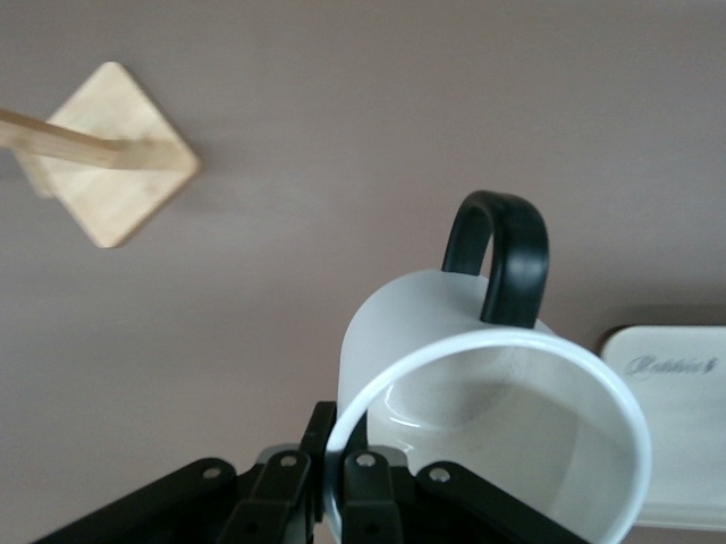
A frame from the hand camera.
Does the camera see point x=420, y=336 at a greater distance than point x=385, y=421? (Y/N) N
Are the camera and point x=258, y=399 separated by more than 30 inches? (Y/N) N
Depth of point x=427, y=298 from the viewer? Somewhere near 6.0 inches.
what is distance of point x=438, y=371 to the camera 7.9 inches, roughly.
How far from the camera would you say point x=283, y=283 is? Somewhere near 20.2 inches.
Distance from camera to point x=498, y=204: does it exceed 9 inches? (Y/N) N
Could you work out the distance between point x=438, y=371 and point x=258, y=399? About 15.1 inches apart.
